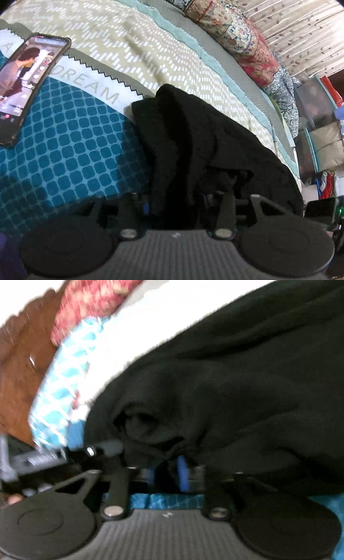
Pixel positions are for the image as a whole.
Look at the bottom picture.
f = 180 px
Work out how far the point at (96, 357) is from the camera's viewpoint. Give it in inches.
22.2in
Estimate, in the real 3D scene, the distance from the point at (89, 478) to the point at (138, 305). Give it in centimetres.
54.1cm
